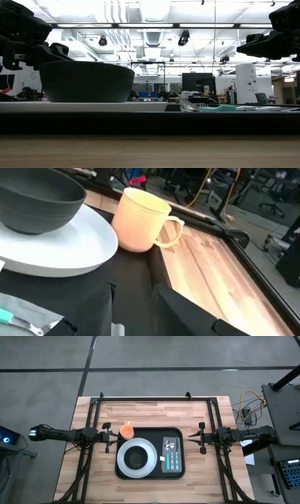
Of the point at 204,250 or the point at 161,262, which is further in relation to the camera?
the point at 204,250

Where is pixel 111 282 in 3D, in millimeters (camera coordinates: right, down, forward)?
(-55, 43, 401)

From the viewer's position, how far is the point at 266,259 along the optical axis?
402.2 centimetres

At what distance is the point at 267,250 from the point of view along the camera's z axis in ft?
14.231

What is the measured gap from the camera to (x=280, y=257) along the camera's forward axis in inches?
165.56

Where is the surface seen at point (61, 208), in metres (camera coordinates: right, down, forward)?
(-0.115, -0.056, 0.359)

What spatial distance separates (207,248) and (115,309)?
1.318 ft

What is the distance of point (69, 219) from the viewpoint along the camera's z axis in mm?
395

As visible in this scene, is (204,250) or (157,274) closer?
(157,274)

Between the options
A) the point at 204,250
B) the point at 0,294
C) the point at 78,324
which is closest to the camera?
the point at 78,324

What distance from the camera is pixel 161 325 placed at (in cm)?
9.3

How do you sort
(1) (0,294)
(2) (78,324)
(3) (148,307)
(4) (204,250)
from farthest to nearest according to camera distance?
(4) (204,250) → (3) (148,307) → (1) (0,294) → (2) (78,324)

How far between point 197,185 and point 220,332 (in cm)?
456.5

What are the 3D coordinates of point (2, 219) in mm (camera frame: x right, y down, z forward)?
(-195, -43, 355)

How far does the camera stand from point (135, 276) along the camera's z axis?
0.444 m

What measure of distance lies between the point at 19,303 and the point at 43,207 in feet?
0.413

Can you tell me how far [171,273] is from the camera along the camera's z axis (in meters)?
0.507

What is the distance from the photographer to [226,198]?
4.562m

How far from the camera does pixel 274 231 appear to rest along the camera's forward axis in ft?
15.428

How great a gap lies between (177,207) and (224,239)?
15.7 cm

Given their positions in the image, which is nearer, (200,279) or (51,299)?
(51,299)

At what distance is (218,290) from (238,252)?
0.244 meters

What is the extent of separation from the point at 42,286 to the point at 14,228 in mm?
101
